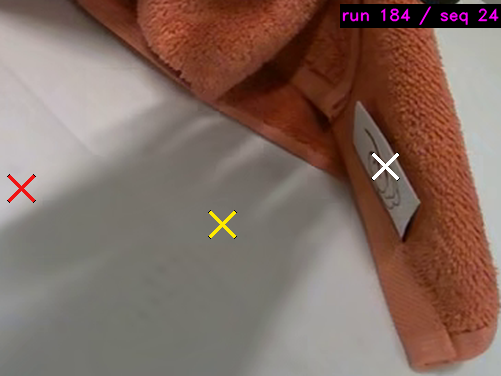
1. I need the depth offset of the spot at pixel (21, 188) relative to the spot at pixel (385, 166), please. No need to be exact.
That's about -37 millimeters.
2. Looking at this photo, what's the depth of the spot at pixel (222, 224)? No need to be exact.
Looks like 213 millimeters.
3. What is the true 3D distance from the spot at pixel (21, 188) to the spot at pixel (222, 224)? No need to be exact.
Just about 75 millimeters.
